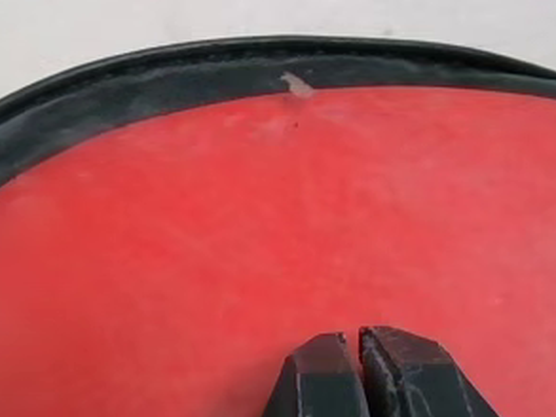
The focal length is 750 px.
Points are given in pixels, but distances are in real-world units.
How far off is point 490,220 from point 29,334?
0.251 feet

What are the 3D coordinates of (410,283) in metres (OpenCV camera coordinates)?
(0.021, 0.012, 0.118)

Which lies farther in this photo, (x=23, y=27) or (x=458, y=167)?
(x=23, y=27)

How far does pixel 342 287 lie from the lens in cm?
11.6

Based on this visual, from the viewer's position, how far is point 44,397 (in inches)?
4.01

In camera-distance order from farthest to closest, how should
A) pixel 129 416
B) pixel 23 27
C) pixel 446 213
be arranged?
1. pixel 23 27
2. pixel 446 213
3. pixel 129 416

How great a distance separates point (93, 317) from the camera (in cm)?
11.1

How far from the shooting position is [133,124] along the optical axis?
139 mm

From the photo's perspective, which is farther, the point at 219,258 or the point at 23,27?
the point at 23,27

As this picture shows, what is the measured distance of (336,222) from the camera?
125 millimetres

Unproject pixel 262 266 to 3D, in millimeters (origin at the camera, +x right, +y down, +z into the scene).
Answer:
(-2, 9, 118)

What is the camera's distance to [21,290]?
0.113 meters

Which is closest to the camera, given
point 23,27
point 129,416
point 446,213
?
point 129,416

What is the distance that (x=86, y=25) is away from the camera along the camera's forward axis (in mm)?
201

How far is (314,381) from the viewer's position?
80 mm

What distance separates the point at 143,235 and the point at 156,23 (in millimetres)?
98

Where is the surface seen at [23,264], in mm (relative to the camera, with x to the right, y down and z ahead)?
(-40, 9, 117)

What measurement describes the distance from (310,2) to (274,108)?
8.0 cm

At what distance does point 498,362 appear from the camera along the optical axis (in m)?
0.109

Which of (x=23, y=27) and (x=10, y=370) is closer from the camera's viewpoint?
(x=10, y=370)

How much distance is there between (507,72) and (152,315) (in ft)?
0.289

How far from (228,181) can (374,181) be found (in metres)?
0.025

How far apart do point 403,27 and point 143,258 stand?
0.117m
